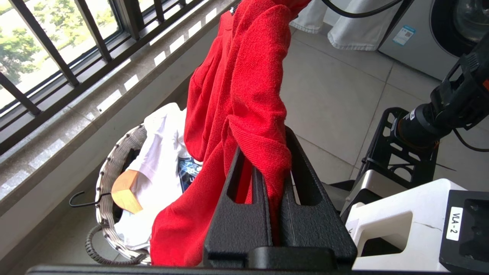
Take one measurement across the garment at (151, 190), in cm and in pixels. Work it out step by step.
True span ≈ 38.5 cm
Edges: (136, 249), (174, 103)
Apparent span = √((174 - 136)² + (249 - 103)²) = 151 px
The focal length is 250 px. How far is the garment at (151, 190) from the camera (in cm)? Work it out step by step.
Distance = focal length × true span / apparent span = 250 × 38.5 / 151 = 63.7 cm
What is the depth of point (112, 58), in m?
0.80
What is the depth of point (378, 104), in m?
1.31
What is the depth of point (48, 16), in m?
0.64
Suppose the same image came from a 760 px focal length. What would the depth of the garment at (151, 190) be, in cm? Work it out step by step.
Distance = focal length × true span / apparent span = 760 × 38.5 / 151 = 193.8 cm
